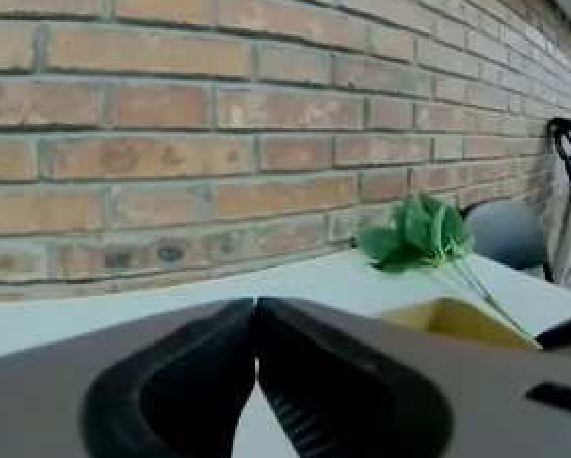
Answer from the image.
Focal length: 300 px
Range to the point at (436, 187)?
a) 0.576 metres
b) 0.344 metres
a
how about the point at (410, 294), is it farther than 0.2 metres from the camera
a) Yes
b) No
a
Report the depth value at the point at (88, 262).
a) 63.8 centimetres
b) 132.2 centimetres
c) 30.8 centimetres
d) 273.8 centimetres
c
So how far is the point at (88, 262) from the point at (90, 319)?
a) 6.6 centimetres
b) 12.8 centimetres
a
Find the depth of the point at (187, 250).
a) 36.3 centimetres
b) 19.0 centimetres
a
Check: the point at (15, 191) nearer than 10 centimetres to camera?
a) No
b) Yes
a
